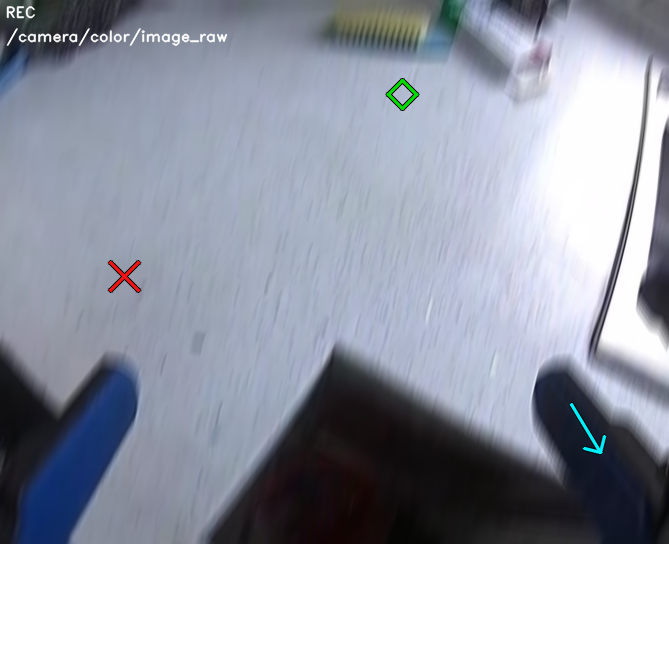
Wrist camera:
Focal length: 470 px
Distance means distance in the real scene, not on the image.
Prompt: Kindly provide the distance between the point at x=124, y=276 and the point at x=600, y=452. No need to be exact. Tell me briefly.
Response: Roughly 28 cm in a straight line.

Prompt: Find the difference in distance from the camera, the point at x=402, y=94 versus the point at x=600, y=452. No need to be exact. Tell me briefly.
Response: 29 cm behind.

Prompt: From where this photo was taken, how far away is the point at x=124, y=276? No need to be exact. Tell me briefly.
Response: Maybe 28 cm.

